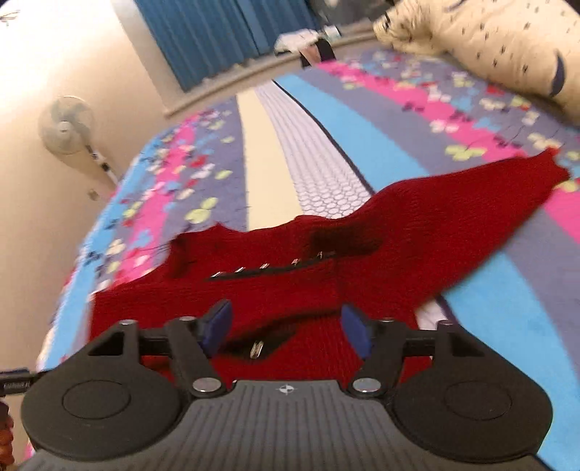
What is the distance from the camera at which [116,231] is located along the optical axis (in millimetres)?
653

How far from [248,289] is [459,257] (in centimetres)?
24.2

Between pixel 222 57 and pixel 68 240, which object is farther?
pixel 222 57

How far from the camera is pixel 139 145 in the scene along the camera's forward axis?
1.75 metres

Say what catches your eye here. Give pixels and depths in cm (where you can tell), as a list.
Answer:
- blanket (363, 120): 58.9 cm
- sweater (276, 290): 30.5 cm
- standing fan (69, 127): 123.2 cm
- spotted pillow (489, 40)

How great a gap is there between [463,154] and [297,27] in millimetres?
2277

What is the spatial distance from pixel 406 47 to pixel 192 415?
143.7 centimetres

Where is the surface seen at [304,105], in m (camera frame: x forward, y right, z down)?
(0.788, 0.055, -0.438)

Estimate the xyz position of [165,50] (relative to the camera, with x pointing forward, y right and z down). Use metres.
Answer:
(1.814, -1.097, -1.735)

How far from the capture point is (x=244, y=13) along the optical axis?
1694mm

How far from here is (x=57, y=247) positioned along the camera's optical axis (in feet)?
4.04

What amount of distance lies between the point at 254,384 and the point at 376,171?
0.43 m

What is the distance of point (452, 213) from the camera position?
282 millimetres

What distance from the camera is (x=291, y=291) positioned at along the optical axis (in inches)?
11.72

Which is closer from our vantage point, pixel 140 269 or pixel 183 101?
pixel 140 269

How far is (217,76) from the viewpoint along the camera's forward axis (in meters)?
2.06

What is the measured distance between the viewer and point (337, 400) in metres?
0.05

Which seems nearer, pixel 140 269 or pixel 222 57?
pixel 140 269
